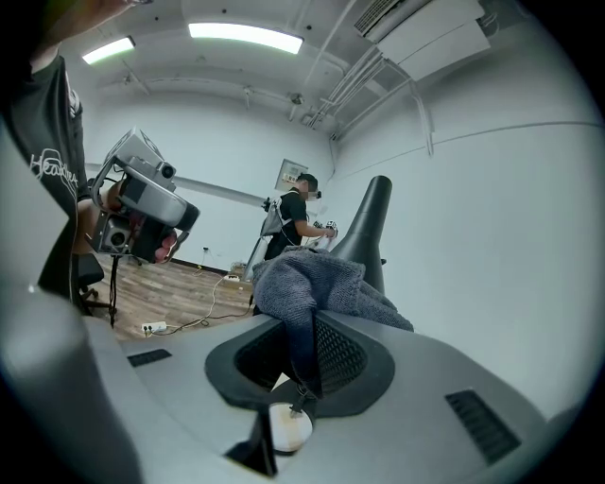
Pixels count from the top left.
- What depth would a depth sensor at the camera report for the spot at x=244, y=257?
- about 2.50 m
- Report the point-to-point distance between the spot at x=359, y=125 and the spot at x=249, y=191.
- about 2.28 m
- What depth would a depth sensor at the camera report for the spot at x=198, y=150?
- about 1.99 m
- How far away from the viewer does the spot at x=249, y=191 sit?
- about 2.32 m
- How far does the spot at x=258, y=185 sit from the spot at x=198, y=150?
- about 1.31 m
- How much distance lies between the spot at x=252, y=135 and the spot at x=223, y=158, point to point?
- about 0.67 m
